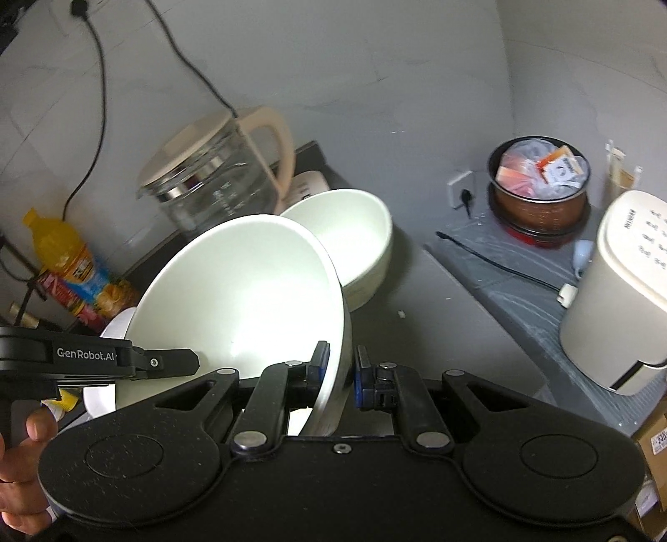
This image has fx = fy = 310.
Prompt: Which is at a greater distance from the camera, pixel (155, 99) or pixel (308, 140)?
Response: pixel (308, 140)

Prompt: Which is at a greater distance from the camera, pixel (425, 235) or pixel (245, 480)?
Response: pixel (425, 235)

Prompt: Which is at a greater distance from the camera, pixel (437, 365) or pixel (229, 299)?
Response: pixel (437, 365)

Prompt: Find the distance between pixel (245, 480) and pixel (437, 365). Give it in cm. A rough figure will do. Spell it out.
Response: twenty-four centimetres

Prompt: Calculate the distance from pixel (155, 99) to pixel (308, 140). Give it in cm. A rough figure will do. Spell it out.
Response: twenty-eight centimetres

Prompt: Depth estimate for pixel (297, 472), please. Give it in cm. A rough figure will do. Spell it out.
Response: five centimetres

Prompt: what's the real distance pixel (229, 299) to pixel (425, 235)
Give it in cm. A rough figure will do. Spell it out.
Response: seventy centimetres

